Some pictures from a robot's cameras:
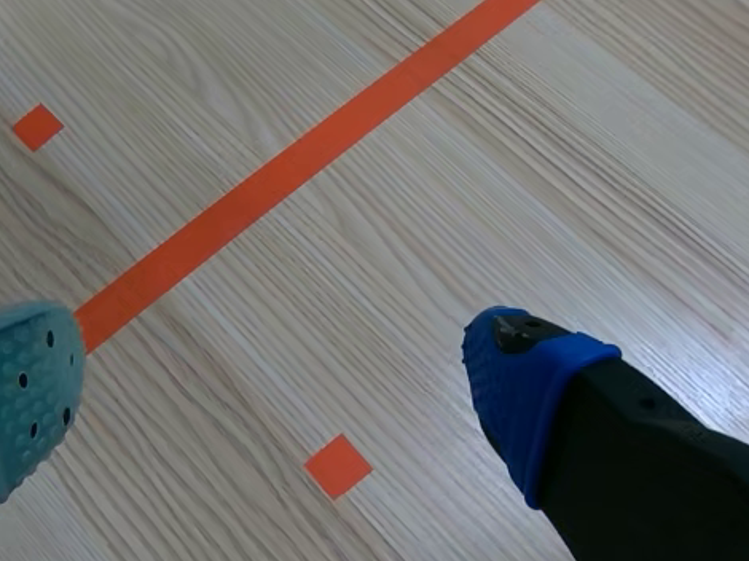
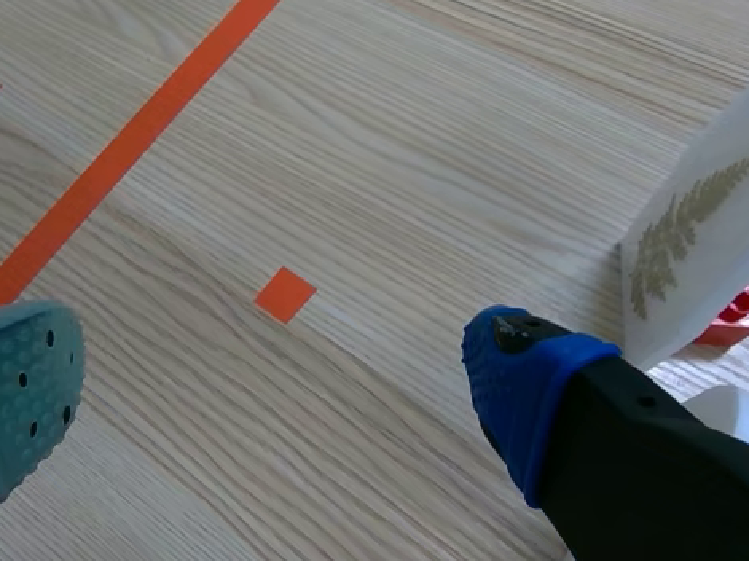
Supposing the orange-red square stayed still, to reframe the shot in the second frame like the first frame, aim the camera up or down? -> up
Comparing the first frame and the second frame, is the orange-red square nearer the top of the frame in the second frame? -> yes
